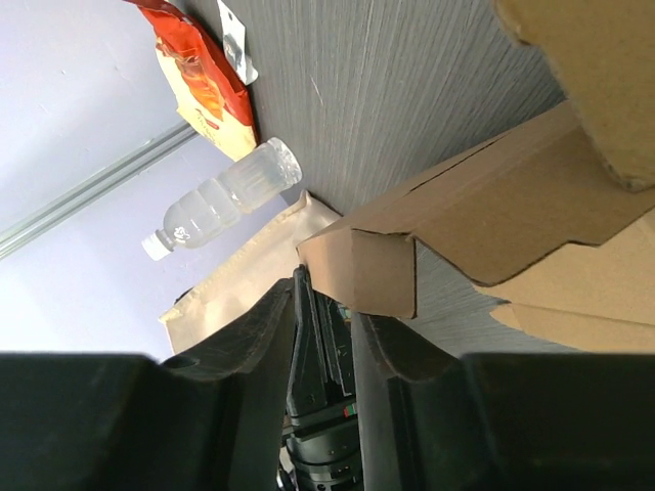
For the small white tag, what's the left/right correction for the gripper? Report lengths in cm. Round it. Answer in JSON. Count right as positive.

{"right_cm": -9}

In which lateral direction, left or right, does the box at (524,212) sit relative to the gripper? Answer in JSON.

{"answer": "right"}

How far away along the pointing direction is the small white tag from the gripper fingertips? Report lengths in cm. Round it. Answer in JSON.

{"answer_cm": 32}

